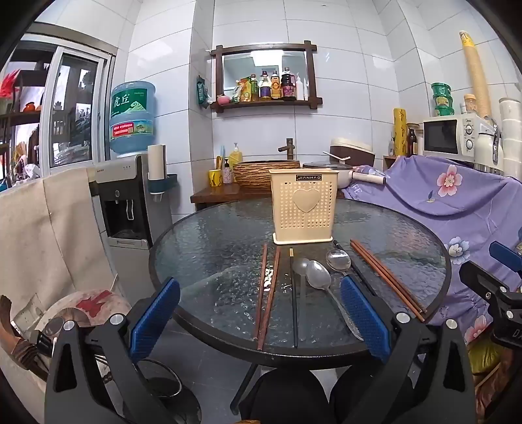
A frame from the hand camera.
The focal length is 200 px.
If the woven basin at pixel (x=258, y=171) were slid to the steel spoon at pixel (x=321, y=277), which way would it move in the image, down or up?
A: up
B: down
B
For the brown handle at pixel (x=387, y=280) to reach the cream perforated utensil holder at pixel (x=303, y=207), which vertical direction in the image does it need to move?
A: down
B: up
B
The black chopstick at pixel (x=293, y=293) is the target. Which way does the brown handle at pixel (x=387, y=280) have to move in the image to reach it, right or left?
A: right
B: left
B
